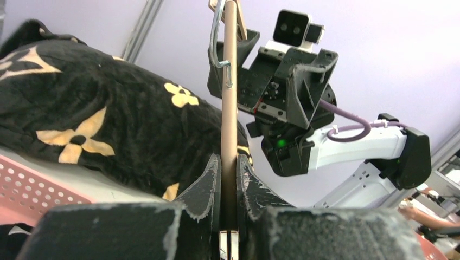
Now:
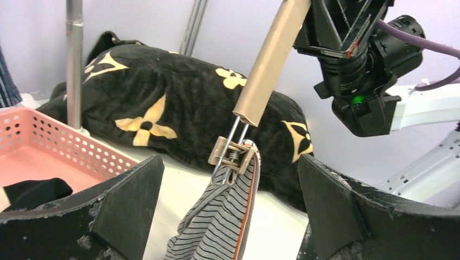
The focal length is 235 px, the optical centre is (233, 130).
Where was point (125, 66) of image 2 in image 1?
[57, 70]
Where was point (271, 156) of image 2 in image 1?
hidden
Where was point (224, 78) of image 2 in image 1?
[173, 95]
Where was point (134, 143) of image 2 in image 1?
[60, 160]
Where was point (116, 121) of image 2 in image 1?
[38, 133]
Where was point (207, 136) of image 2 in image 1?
[149, 156]
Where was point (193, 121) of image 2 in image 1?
[135, 139]
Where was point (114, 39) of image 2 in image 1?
[42, 30]
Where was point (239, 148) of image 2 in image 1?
moved
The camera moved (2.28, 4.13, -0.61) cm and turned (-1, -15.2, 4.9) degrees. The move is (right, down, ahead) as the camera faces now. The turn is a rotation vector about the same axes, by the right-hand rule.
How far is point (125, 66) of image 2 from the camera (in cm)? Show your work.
In image 1: (57, 70)
Lens distortion: small
Without the rotation = (57, 70) rotated by (1, 15.2, -4.9) degrees = (136, 85)
Parallax in y = 85 - 66 = 19 px
Pixels from centre = 85 - 130 = -45 px
Depth = (focal length · move down - pixels from centre · move ahead) / parallax = (235 · 4.13 - (-45) · (-0.61)) / 19 = (970.55 - 27.45) / 19 = 943.1 / 19 = 49.6 cm
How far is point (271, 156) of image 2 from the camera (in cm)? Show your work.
In image 1: hidden, so can't triangulate
Estimated depth ≈ 56.3 cm
